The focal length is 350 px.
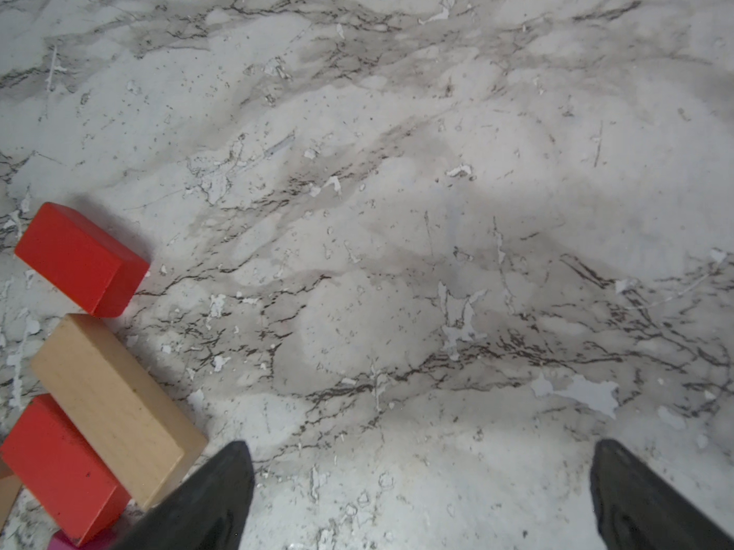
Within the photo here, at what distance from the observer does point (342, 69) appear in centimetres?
18.4

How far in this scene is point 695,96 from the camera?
0.134m

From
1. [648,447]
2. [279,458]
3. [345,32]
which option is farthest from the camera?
[345,32]

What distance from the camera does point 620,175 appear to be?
0.139 m

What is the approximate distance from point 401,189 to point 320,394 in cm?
9.5

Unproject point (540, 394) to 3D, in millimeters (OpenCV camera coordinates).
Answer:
(71, 45, 138)

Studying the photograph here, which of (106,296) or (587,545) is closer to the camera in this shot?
(587,545)

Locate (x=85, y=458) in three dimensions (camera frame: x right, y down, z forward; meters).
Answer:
(-0.123, 0.075, 0.177)

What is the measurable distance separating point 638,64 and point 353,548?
0.232 meters

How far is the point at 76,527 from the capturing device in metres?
0.173

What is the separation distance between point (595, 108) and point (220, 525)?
0.638ft

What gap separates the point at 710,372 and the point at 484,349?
0.086 m

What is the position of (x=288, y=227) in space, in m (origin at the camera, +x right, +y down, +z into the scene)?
(-0.037, -0.022, 0.179)

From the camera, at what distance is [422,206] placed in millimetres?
162

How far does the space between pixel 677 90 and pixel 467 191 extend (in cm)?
10.0

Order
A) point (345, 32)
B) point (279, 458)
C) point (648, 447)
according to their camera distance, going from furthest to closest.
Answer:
point (345, 32) → point (279, 458) → point (648, 447)

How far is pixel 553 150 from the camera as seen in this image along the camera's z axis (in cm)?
14.8

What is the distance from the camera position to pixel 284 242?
0.587 ft

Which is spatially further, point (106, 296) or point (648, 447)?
point (106, 296)

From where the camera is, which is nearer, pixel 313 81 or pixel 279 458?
pixel 279 458

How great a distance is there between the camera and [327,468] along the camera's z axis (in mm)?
158

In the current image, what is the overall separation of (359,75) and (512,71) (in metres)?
0.076

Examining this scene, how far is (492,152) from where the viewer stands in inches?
6.14
